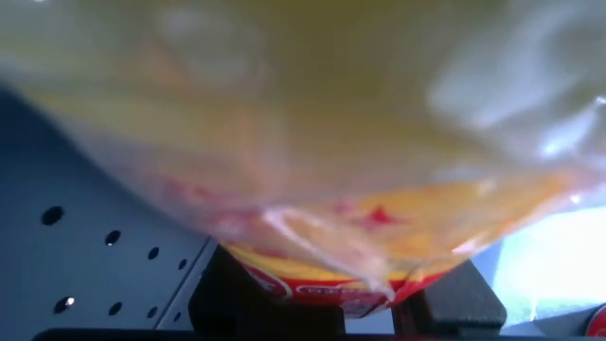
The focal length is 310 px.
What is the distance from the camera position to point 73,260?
0.322 ft

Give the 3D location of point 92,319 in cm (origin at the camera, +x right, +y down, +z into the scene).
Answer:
(-7.7, 5.3, 11.4)

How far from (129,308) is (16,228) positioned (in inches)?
2.56

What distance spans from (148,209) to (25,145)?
50 millimetres

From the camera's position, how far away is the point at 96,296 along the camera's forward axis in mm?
112

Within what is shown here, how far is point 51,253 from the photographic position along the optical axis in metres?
0.091

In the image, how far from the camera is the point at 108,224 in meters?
0.106

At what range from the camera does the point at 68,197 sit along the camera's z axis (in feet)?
0.294

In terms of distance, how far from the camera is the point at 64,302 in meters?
0.101

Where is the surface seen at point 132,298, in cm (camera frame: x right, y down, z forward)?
(-7.1, 5.1, 13.0)

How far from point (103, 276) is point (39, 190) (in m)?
0.044

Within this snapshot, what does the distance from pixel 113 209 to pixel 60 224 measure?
17 millimetres

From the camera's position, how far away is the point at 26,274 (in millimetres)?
86

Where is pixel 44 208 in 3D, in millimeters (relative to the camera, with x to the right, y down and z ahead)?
(-70, 9, 85)

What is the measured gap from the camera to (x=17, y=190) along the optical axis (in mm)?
77

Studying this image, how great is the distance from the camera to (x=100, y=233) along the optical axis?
10.4cm
